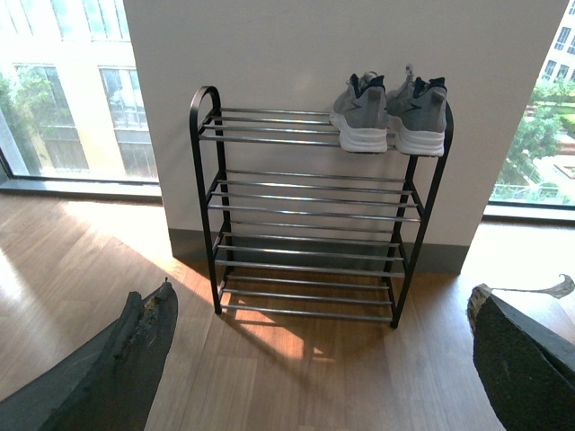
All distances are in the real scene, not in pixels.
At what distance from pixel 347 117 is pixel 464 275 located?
66.4 cm

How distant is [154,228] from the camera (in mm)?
1230

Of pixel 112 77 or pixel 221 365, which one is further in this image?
pixel 112 77

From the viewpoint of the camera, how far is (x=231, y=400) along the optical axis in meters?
0.721

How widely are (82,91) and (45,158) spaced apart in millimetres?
363

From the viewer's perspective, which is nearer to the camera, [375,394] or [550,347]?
[550,347]

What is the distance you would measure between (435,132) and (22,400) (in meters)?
0.581

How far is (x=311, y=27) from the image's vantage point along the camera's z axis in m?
0.690

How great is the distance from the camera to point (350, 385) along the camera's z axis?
74.6cm

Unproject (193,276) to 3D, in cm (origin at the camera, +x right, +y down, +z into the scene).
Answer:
(-26.5, 15.7, 101.4)

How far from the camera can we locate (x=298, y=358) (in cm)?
79.5

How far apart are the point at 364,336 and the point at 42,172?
55.71 inches

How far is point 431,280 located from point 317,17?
0.717 m

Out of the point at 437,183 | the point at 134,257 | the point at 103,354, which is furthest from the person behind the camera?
the point at 134,257

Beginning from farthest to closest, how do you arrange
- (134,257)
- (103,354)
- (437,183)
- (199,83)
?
(134,257) > (199,83) > (437,183) > (103,354)

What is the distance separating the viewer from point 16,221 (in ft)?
4.174

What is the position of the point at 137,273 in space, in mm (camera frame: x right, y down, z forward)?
(-436, 153, 1037)

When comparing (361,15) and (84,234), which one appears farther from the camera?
(84,234)

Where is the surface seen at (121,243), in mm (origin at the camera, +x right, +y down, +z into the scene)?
(-537, 75, 1159)

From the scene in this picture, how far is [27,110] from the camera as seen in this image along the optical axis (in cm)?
131.1

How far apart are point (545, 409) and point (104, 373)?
0.286ft

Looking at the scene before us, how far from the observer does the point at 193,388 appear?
0.742 m

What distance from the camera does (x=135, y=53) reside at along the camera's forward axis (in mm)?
758
